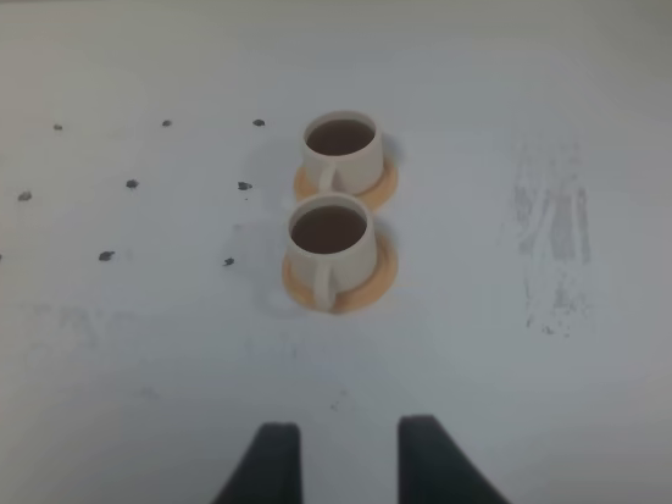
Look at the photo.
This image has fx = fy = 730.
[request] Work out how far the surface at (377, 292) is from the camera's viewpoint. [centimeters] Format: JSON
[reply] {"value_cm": 44.7}
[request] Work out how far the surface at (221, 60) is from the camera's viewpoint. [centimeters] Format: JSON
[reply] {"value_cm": 64.9}
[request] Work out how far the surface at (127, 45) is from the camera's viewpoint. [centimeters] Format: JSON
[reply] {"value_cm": 68.0}
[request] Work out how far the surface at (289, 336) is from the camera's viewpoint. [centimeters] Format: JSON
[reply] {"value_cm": 43.8}
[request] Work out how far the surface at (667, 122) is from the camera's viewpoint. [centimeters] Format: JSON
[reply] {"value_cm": 53.3}
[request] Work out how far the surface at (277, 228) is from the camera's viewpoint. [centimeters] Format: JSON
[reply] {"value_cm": 50.1}
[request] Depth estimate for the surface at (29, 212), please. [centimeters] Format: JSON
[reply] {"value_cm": 53.5}
